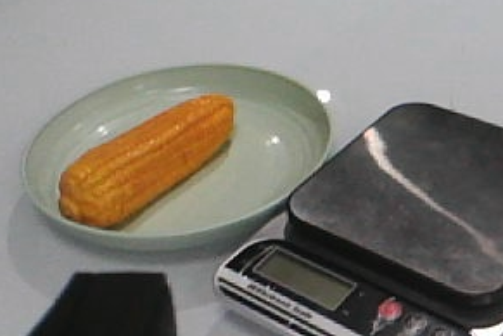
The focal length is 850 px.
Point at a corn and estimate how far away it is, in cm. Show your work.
Location: (121, 175)
Endpoints: (61, 209), (233, 119)
Size in pixels = sqrt((233 - 61)^2 + (209 - 119)^2) = 194 px
Real size: about 12.4 cm
Depth = focal length * real size / size in pixels = 850 * 12.4 / 194 = 54.3 cm
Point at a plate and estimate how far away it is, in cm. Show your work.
Location: (279, 141)
Endpoints: (24, 188), (329, 127)
Size in pixels = sqrt((329 - 24)^2 + (188 - 127)^2) = 311 px
Real size: about 19.2 cm
Depth = focal length * real size / size in pixels = 850 * 19.2 / 311 = 52.5 cm
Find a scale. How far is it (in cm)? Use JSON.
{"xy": [403, 258], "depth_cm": 43.1}
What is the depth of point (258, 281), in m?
0.442
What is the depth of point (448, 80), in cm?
66.0
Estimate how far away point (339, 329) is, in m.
0.410
